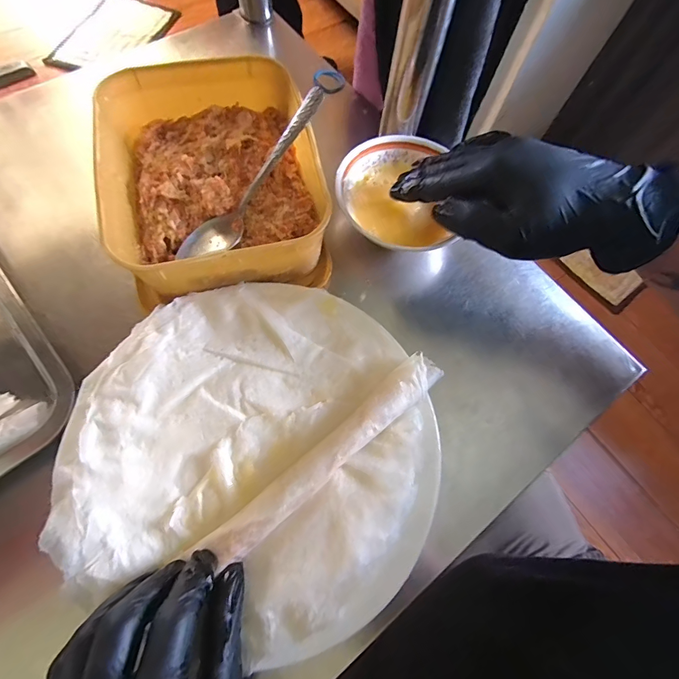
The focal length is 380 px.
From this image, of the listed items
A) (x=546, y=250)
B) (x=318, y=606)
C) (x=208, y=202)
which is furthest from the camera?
(x=208, y=202)

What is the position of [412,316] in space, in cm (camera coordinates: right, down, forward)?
(6.6, -2.1, 34.0)

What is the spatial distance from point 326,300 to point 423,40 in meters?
0.214

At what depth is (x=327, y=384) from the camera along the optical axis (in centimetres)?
28.1

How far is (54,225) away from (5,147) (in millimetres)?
105

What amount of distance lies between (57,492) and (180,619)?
12.2 centimetres

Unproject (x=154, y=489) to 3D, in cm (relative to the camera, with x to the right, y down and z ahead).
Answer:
(-12.2, 9.9, 24.7)

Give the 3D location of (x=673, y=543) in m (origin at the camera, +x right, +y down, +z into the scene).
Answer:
(0.866, 0.529, 0.972)

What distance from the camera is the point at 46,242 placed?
33.4cm

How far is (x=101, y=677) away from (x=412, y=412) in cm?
21.4

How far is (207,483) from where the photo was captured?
0.831ft

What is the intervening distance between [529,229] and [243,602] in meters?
0.291

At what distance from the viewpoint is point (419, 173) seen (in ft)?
1.007

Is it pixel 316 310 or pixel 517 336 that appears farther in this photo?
pixel 517 336

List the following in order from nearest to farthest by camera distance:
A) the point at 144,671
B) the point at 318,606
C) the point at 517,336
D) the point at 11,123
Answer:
the point at 144,671
the point at 318,606
the point at 517,336
the point at 11,123

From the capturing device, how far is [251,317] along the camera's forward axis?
286mm

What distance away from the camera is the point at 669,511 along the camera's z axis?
1141 mm

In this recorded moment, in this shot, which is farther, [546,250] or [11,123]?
[11,123]

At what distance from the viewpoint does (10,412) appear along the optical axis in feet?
0.900

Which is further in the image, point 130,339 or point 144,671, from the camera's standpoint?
point 130,339

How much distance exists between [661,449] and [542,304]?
1.172m

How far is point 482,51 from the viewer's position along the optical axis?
0.994 ft

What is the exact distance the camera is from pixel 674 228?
22.6 centimetres
